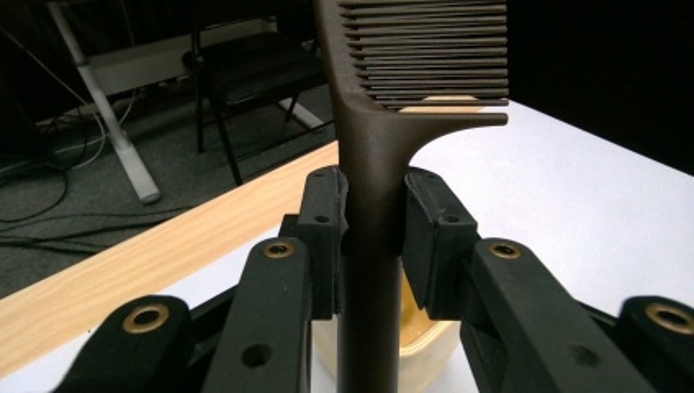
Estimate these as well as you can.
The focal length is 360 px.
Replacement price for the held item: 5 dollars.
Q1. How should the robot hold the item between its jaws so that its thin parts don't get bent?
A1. Grip the handle, not the teeth.

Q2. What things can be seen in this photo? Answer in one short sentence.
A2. A dark comb held in a black gripper, a pale container, a table, a folding chair and some cables on the floor are in view.

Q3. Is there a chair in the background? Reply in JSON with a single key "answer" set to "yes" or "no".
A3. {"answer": "yes"}

Q4. camera to the dark brown comb seen at [385, 148] distance pls
Measure in inches. Reply in plain English.
A4. The image puts the dark brown comb seen at [385, 148] at a depth of 3.8in.

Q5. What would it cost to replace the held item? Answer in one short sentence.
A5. Replacing it would cost 5 dollars.

Q6. Is pixel [167, 251] less than 33in out from the lens? Write 1 for yes and 0 for no.
A6. 1

Q7. Tell me the distance from the viewpoint to pixel [43, 153]. Measure in inches. Reply in plain English.
A7. From where the picture was taken, pixel [43, 153] is about 52.1in away.

Q8. What's the camera depth reading for pixel [315, 94]? Measure in inches. Reply in plain English.
A8. The camera is separated from pixel [315, 94] by 73.0in.

